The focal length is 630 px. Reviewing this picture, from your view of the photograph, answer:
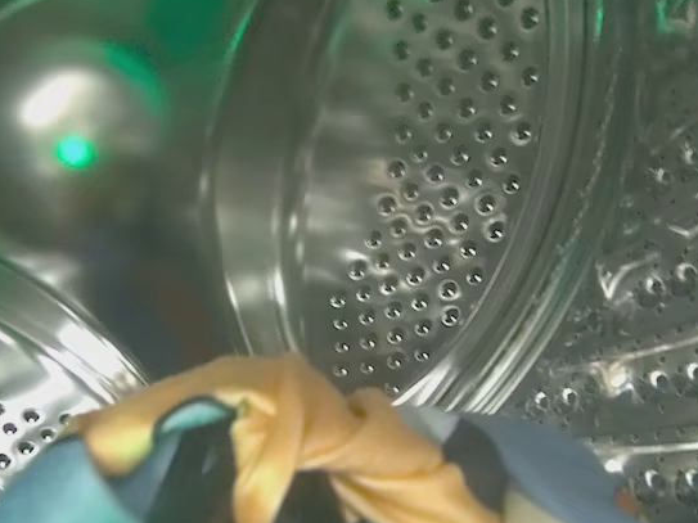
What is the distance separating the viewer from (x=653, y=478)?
27.9cm

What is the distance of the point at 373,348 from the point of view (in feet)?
1.10

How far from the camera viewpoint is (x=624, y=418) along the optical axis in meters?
0.30

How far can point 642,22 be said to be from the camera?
0.972ft
